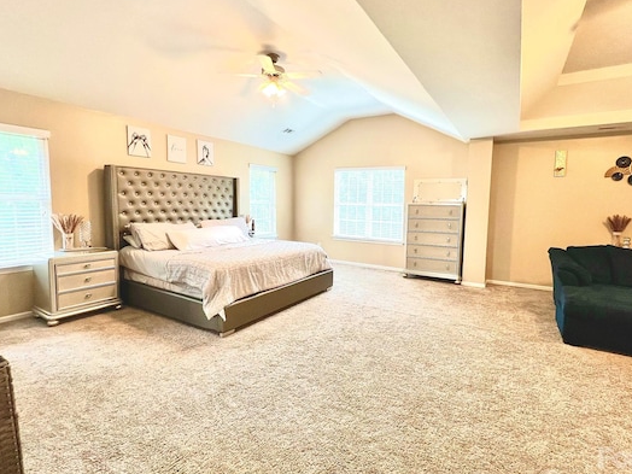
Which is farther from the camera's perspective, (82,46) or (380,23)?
(82,46)

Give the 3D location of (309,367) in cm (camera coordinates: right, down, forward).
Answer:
(-4, 102, 248)

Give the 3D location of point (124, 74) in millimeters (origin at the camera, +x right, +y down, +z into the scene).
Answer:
(-2059, -1778, 3467)

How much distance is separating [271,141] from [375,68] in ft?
11.7

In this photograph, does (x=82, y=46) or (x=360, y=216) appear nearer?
(x=82, y=46)

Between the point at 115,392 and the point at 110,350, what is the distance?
738 mm

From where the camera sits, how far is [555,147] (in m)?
4.28

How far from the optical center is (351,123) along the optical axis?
239 inches

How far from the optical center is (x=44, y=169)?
11.7ft

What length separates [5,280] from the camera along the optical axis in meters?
3.43

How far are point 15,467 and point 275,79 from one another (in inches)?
134

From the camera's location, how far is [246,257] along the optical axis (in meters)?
3.51

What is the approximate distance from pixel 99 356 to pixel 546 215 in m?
5.69

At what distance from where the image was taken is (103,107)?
12.7ft

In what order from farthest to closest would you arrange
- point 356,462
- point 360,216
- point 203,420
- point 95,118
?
point 360,216 → point 95,118 → point 203,420 → point 356,462

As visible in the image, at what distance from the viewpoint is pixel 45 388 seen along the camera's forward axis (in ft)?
7.46

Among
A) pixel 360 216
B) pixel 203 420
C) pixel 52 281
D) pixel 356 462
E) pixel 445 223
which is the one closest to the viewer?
pixel 356 462

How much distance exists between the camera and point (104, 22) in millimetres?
2777

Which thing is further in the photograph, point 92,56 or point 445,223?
point 445,223

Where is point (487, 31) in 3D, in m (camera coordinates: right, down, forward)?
(1.00, -1.19, 1.68)

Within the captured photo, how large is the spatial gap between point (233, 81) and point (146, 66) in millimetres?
968

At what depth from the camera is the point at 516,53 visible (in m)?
1.89

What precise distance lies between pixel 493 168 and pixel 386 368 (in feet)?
12.9
